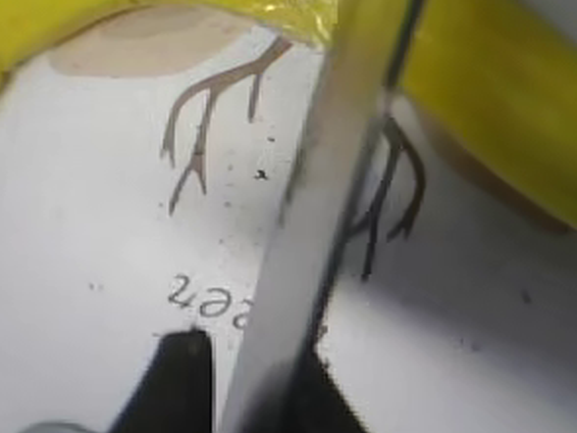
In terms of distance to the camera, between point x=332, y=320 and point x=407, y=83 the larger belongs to point x=332, y=320.
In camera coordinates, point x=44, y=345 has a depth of 0.263 m.
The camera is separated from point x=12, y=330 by 0.264 m.
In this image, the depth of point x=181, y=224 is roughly 0.254 m.
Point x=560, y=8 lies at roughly 0.240 m from the camera.
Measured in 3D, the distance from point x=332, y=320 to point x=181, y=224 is 0.047 m.
